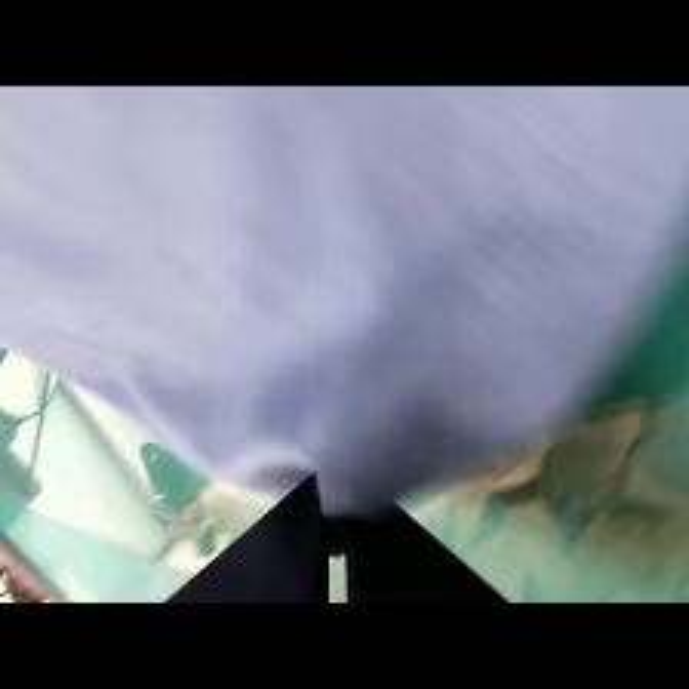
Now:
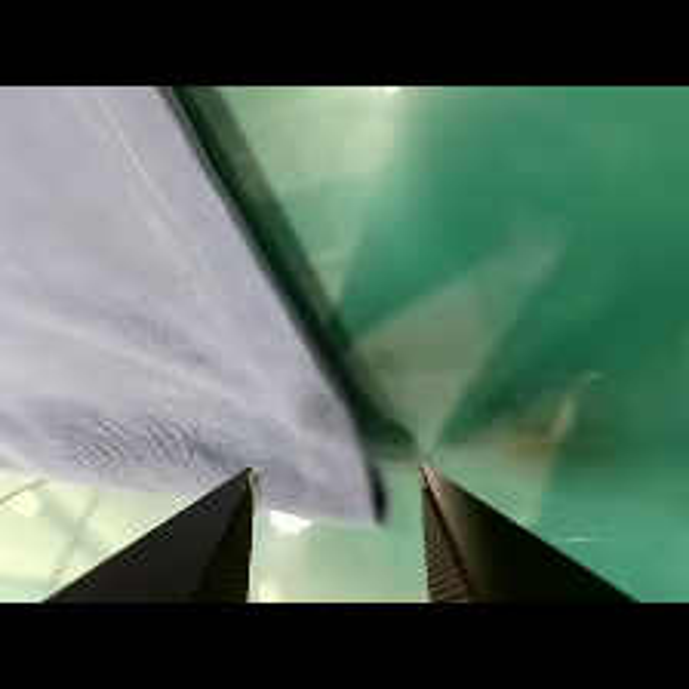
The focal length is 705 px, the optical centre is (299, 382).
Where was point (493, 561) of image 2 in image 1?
on the gripper
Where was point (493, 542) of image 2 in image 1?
on the gripper
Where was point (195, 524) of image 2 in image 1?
on the gripper
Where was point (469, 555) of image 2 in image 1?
on the gripper
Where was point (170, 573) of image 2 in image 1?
on the gripper
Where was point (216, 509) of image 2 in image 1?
on the gripper
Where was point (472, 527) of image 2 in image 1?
on the gripper
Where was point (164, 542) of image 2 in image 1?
on the gripper
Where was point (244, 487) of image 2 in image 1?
on the gripper
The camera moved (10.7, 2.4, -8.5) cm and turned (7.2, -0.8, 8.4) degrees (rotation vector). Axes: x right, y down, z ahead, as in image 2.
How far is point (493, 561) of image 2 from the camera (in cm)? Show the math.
Same point in image 1: it moves with the camera, so can't triangulate
Estimated depth: about 12.4 cm
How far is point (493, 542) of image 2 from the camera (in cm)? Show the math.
Same point in image 1: it moves with the camera, so can't triangulate
Estimated depth: about 12.8 cm
